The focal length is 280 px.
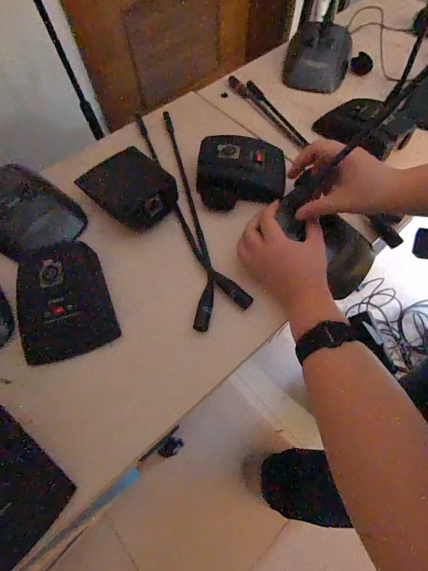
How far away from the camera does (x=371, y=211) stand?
322mm

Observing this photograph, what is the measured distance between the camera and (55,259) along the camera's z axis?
394 millimetres

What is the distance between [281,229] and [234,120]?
291mm

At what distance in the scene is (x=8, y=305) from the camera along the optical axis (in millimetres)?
362

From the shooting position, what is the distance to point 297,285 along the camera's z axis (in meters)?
0.34

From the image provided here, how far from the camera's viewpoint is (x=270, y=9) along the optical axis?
58.2cm

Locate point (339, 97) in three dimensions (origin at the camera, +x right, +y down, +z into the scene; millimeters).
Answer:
(239, -357, 534)

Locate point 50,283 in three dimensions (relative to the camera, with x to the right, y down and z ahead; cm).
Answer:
(-22.0, -0.3, 37.9)

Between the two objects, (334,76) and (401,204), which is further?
(334,76)

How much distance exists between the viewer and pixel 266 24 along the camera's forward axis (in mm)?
611

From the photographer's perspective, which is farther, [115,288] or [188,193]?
[188,193]

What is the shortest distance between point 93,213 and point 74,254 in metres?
0.07

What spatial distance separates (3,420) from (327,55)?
781 mm

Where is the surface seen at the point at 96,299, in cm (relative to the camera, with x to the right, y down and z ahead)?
(-15.5, 1.8, 36.9)

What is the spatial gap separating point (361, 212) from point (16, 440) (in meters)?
0.45

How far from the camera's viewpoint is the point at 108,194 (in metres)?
0.42

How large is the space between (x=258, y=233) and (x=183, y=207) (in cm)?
12.6

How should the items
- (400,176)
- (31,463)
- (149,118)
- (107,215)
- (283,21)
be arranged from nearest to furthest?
(31,463) → (400,176) → (107,215) → (149,118) → (283,21)

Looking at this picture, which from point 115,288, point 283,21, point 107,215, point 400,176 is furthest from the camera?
point 283,21

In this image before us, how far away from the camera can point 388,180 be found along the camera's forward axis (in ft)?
1.01

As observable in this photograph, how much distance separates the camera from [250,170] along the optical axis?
410 millimetres

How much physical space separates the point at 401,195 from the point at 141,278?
0.33 metres

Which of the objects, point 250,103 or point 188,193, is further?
point 250,103
